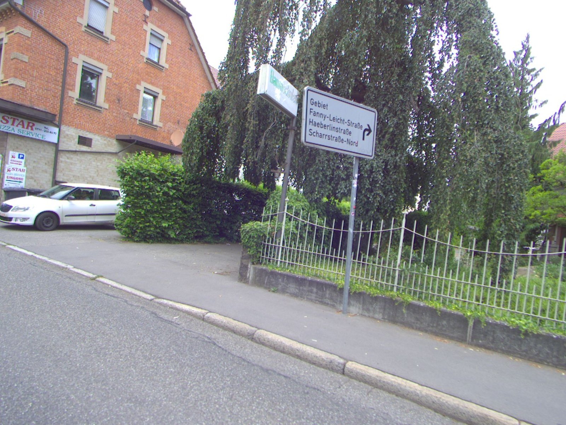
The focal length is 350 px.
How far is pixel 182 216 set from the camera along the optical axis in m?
11.5

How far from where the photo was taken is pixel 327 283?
234 inches

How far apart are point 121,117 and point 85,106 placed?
170cm

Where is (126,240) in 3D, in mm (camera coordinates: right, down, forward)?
(-4645, 815, 10568)

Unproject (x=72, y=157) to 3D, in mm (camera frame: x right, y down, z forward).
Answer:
(-9034, -2252, 15438)

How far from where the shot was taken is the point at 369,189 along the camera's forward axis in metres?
9.18

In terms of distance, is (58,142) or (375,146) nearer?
(375,146)

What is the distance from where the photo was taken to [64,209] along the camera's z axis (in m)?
11.2

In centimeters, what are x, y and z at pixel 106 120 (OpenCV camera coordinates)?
(-813, -409, 1657)

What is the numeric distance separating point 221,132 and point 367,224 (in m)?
4.88

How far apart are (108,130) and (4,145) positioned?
4081 millimetres

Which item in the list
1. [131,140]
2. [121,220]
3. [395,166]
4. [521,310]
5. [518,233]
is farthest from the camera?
[131,140]

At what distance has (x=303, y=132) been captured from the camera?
4.46m

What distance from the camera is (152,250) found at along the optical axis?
9.50 meters

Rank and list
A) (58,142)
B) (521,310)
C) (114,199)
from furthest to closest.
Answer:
(58,142), (114,199), (521,310)

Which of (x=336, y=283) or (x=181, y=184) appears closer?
(x=336, y=283)

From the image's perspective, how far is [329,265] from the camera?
9.28 meters

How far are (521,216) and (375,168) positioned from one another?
3402 mm

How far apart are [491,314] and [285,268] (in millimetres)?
3461

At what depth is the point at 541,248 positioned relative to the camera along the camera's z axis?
24756 millimetres

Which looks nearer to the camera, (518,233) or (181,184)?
(518,233)

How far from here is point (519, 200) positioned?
613 centimetres

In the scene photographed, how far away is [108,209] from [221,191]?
3.93 meters
